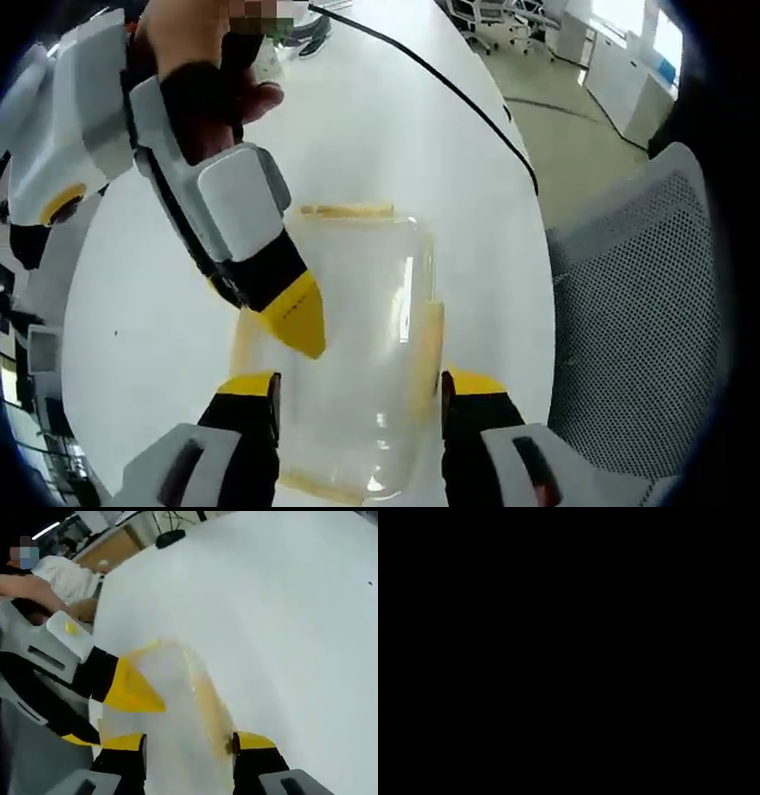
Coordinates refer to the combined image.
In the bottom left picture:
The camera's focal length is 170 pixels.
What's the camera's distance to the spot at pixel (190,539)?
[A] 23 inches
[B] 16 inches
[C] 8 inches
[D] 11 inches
[B] 16 inches

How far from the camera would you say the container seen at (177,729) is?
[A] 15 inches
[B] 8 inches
[B] 8 inches

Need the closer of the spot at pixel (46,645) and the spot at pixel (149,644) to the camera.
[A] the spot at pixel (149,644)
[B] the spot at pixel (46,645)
[B] the spot at pixel (46,645)

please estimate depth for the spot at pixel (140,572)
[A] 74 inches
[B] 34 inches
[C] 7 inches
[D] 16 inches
[D] 16 inches

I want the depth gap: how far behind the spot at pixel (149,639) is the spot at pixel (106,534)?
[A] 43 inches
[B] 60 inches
[A] 43 inches

